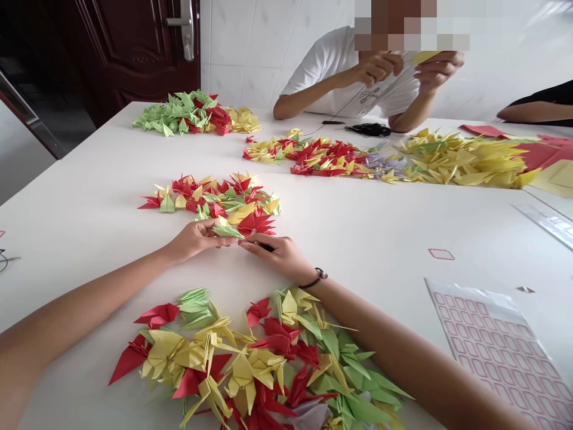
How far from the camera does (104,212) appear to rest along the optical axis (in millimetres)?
282

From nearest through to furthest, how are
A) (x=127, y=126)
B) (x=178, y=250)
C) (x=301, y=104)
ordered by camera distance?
(x=178, y=250) < (x=127, y=126) < (x=301, y=104)

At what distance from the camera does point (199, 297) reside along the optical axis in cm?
23.3

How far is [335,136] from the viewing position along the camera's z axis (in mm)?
786

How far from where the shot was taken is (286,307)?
0.265 m

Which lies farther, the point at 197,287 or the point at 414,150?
the point at 414,150

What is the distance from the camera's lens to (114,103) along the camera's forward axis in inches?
45.41

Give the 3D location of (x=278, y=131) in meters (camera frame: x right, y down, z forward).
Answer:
(-0.037, -0.444, 0.803)

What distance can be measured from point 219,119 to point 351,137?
19.01 inches

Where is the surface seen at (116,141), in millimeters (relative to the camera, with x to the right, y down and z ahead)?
(-502, -304, 441)

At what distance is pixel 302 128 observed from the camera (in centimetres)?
80.5

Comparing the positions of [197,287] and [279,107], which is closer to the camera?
[197,287]

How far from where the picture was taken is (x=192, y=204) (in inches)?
13.23

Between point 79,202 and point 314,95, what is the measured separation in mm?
799

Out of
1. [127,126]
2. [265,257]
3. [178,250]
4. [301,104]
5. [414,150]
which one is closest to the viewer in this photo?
[178,250]

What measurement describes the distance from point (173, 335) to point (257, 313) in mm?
113

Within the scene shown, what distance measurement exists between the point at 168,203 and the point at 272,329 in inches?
12.47

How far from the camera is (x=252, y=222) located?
0.348 m

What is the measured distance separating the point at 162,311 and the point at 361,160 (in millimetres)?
683

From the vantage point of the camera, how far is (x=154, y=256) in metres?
0.221

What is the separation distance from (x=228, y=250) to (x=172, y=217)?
141mm

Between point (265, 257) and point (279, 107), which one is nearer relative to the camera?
point (265, 257)

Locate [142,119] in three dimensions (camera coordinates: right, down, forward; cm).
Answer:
(-47.9, -44.7, 53.1)
